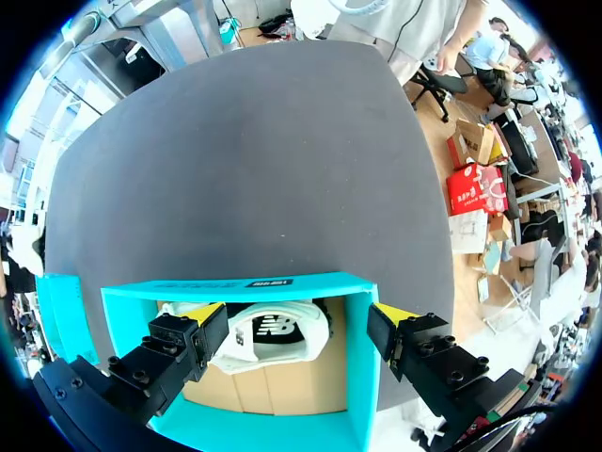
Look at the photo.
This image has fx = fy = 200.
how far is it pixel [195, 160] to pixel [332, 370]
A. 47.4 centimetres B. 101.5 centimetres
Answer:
A
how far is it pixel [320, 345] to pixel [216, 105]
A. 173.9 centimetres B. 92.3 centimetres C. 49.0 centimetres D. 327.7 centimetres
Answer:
C
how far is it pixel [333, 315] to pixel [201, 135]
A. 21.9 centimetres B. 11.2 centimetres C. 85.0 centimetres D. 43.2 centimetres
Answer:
D
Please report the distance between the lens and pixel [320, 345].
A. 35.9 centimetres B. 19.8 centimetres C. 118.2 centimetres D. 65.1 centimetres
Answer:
B
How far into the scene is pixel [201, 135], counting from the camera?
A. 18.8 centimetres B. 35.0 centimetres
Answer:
B
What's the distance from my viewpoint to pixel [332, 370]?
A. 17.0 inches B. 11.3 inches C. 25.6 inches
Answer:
B
